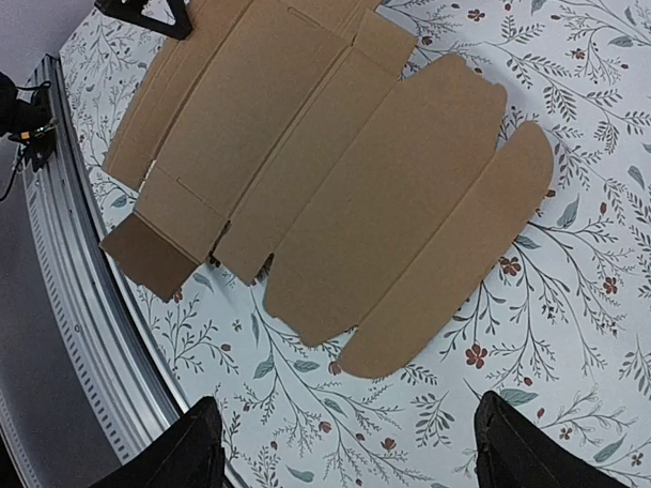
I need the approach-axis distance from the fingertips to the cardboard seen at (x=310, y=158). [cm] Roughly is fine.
20
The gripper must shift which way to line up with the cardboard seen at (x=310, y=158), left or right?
left
